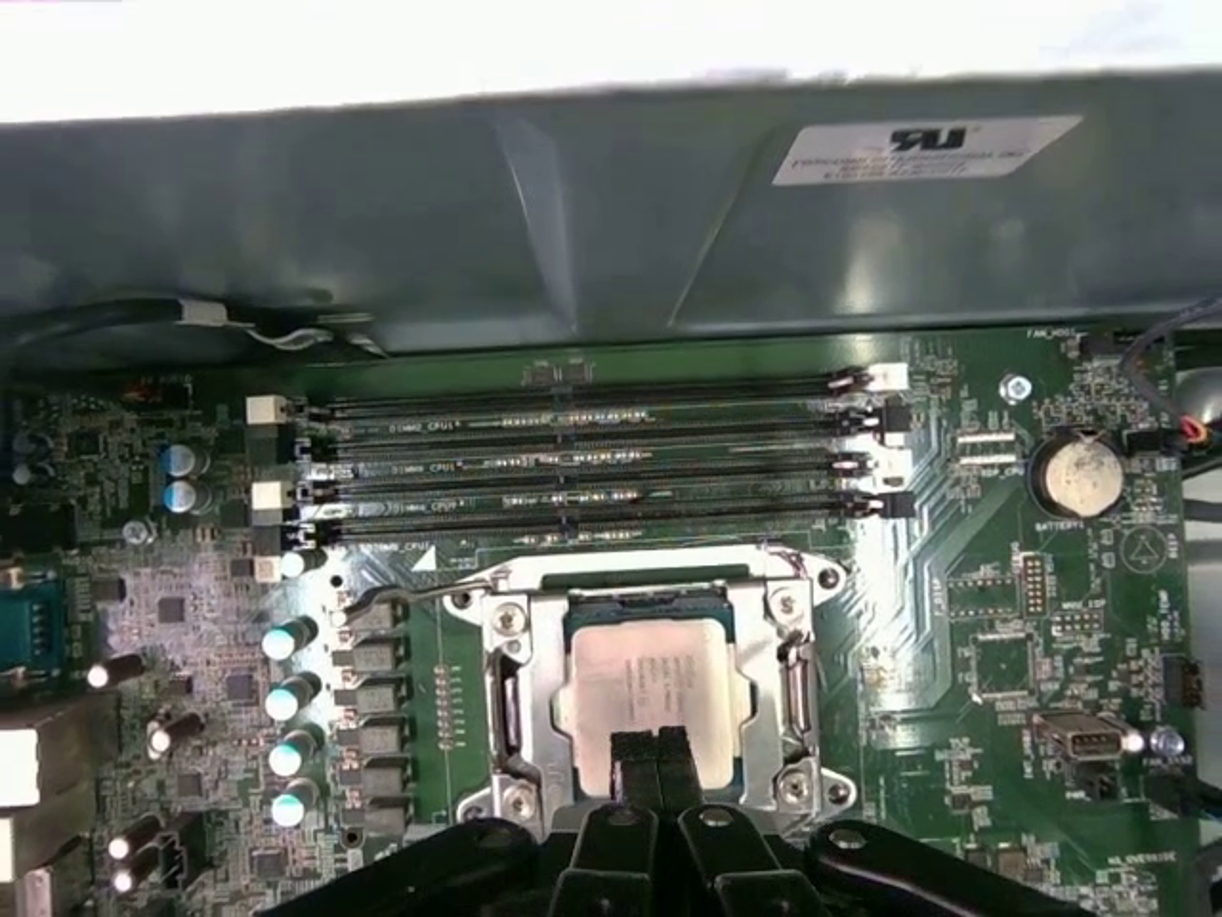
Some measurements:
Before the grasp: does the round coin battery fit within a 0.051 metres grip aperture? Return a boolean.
True

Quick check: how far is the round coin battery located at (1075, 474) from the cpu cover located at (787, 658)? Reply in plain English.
The Euclidean distance from the round coin battery to the cpu cover measures 0.09 metres.

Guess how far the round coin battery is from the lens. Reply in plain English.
Looking through the camera, the round coin battery is about 0.19 metres away.

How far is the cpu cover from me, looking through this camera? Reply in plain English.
The cpu cover has a depth from the camera of 0.19 metres.

